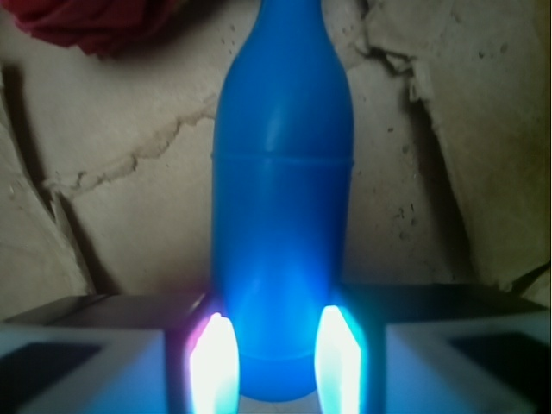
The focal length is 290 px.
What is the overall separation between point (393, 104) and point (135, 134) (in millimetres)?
77

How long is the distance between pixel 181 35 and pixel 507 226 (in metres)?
0.11

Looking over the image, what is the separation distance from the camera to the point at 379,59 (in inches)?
3.12

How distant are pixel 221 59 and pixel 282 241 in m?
0.06

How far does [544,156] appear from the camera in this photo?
0.251 ft

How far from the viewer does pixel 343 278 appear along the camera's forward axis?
0.09 meters

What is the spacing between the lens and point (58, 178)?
0.09 meters

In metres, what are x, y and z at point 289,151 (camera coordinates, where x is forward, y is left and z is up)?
(0.062, -0.006, 0.013)

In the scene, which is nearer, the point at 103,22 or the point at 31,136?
the point at 103,22

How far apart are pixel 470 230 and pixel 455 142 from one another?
0.03 meters

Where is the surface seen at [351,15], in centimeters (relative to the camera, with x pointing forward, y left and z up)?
(7.7, -2.5, 5.5)

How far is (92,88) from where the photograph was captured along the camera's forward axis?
3.29 inches

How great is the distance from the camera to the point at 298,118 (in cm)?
6.0

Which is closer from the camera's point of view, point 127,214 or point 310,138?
point 310,138

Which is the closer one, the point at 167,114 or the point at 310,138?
the point at 310,138

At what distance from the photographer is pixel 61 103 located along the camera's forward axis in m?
0.08

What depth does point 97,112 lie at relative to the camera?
84 millimetres

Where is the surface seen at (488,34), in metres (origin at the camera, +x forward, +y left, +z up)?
(0.076, -0.067, 0.052)

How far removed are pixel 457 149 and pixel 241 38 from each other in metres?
0.07

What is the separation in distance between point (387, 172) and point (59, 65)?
0.11 metres

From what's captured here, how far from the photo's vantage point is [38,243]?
0.288 feet
